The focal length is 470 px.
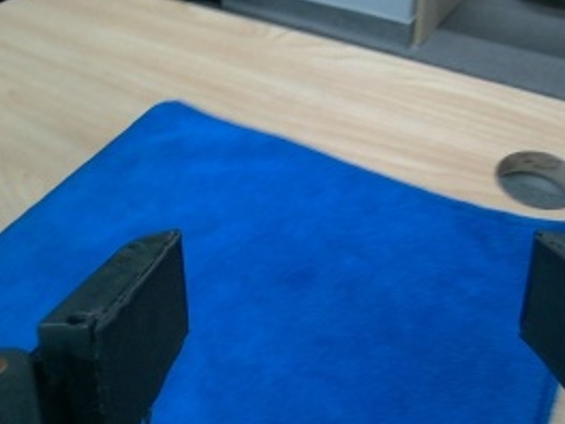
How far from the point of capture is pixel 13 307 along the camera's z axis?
0.247 meters

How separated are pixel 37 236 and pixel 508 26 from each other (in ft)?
5.334

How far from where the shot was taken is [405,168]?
0.283 metres

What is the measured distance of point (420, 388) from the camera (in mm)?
192

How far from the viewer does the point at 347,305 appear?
0.223 metres

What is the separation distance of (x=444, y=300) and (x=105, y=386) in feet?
0.600

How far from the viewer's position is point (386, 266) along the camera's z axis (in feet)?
0.771

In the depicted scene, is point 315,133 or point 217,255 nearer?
point 217,255

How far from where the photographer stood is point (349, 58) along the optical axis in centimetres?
37.3

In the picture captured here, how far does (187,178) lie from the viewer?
29.7 cm

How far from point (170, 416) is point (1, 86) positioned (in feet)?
1.089

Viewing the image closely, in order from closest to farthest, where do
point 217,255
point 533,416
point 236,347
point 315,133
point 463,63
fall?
point 533,416 < point 236,347 < point 217,255 < point 315,133 < point 463,63

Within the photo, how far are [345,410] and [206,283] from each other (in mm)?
95

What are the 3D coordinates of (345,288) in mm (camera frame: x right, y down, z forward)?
(32, 38, 230)

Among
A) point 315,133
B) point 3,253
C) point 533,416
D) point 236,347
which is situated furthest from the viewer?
point 315,133

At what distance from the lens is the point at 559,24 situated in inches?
57.53

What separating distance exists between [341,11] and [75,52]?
4.257 ft

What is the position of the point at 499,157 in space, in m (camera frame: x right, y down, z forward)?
(0.135, -0.034, 0.281)

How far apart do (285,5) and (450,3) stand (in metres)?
0.569

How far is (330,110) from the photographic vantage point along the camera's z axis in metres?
0.331

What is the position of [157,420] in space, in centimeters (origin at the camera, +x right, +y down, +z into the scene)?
(-5.3, 8.8, 19.8)

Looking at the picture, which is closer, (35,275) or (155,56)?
(35,275)

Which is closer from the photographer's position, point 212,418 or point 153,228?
point 212,418
